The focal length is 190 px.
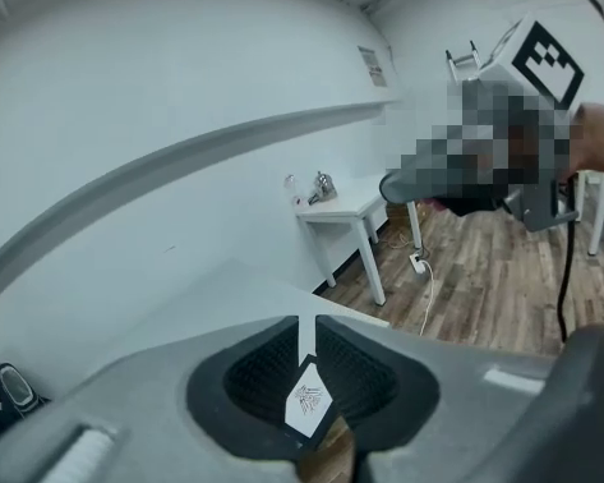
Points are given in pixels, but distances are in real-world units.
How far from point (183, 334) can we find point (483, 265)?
179.4 cm

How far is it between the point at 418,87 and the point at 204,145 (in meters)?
2.747

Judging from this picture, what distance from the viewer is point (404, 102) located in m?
2.095

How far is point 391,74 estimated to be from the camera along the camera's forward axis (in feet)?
6.063

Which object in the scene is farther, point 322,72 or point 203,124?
point 322,72

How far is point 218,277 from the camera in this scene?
3.043 ft

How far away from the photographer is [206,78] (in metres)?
0.771

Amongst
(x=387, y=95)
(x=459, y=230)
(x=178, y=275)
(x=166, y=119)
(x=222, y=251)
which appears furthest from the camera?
(x=387, y=95)

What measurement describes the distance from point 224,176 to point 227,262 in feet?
1.645

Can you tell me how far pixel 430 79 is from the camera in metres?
1.681

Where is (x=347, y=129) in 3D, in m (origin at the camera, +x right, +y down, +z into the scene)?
(0.432, -1.059, 1.612)

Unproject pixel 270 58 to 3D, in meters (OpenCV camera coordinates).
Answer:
(-0.228, -1.211, 0.950)

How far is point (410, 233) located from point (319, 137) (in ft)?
4.329

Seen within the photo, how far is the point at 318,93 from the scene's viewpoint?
3.981 feet

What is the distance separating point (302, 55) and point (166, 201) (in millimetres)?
1406

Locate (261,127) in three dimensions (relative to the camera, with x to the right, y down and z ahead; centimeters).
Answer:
(-27.8, -75.4, 113.3)

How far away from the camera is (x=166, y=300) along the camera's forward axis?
3.051 feet

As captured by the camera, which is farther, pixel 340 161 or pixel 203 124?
pixel 340 161

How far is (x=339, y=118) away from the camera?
1.532 m

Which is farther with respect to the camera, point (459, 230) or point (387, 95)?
point (387, 95)

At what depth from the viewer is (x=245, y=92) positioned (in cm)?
91.2

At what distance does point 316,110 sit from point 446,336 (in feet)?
5.622

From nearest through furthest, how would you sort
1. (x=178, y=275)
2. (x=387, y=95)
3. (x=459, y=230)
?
(x=178, y=275) → (x=459, y=230) → (x=387, y=95)
